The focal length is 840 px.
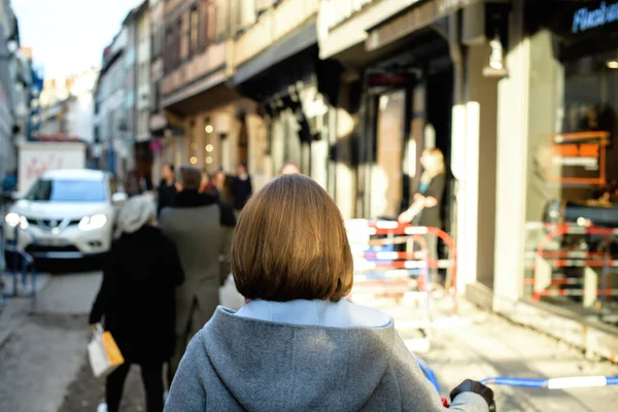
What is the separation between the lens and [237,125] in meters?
29.8

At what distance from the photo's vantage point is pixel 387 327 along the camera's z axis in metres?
1.94

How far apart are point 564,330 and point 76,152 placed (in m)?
21.0

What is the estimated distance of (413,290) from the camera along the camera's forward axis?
941 centimetres

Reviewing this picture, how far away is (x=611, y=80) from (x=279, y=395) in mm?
6912

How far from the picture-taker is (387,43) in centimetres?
1257

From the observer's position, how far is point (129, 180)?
23672mm

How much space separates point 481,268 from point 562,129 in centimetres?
261

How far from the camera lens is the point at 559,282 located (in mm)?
9016

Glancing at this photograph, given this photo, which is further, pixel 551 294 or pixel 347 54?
pixel 347 54

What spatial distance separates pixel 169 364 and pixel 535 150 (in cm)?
507

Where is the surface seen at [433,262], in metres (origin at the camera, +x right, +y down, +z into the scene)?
(1.45, 0.65, 9.81)

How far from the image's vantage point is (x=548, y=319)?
8.35 meters

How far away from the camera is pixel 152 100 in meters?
43.9

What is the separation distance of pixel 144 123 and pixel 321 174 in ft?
117

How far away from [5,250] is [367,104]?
7.49 metres

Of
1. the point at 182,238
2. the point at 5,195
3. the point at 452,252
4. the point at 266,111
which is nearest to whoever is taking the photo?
the point at 182,238

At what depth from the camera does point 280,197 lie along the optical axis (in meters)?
2.01

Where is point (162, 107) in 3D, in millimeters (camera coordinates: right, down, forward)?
(-6761, -4531, 38812)

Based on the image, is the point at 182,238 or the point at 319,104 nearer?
the point at 182,238

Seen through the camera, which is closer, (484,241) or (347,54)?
(484,241)

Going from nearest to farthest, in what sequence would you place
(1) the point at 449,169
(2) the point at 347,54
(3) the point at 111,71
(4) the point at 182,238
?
1. (4) the point at 182,238
2. (1) the point at 449,169
3. (2) the point at 347,54
4. (3) the point at 111,71

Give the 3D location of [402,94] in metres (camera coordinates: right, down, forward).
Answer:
(1.66, -1.99, 15.02)
